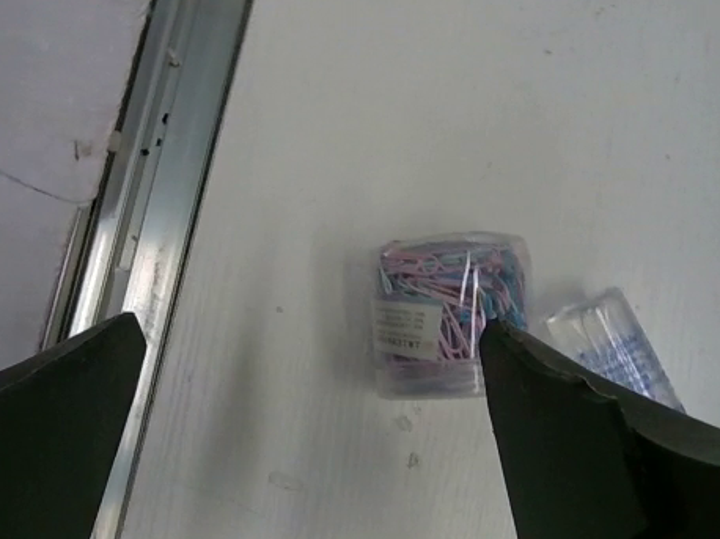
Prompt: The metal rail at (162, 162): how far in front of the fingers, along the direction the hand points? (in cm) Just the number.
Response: 11.7

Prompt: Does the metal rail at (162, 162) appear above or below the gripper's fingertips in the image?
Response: Above.

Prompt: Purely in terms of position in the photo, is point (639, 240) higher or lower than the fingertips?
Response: Higher.

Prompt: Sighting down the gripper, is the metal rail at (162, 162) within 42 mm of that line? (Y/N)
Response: N.

